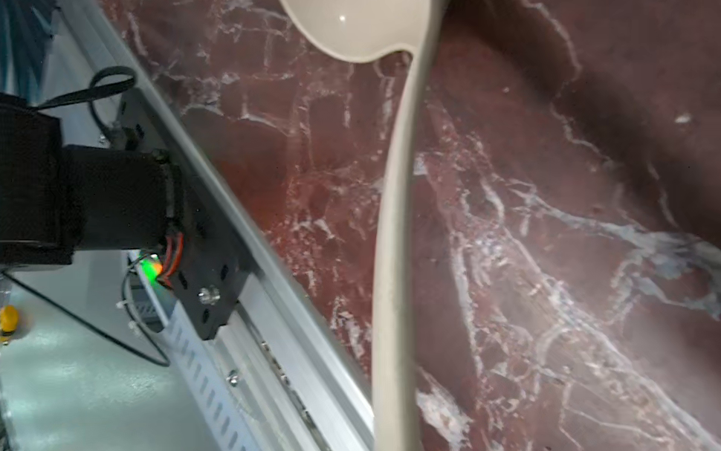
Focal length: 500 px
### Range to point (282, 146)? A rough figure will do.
0.29 meters, roughly.

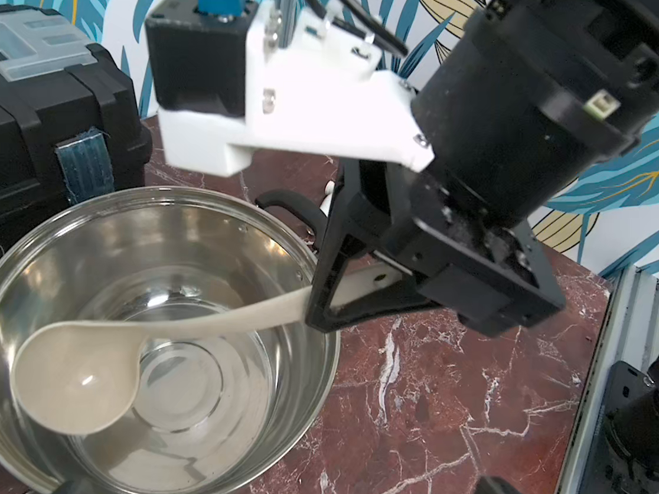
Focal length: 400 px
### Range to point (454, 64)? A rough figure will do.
0.13 meters, roughly.

